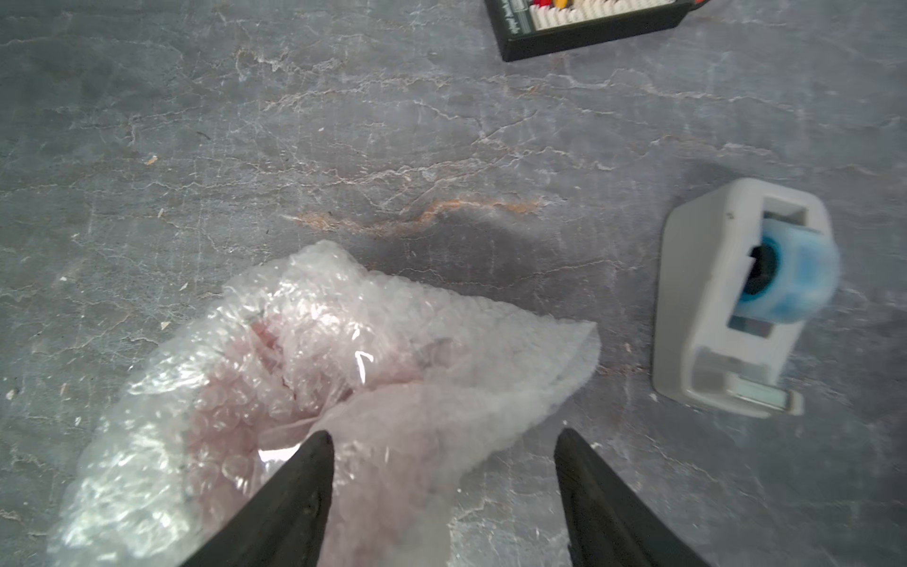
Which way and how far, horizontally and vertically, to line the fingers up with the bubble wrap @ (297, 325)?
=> left: 53 mm / up: 23 mm
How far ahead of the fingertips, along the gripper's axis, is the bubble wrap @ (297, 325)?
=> 30 mm
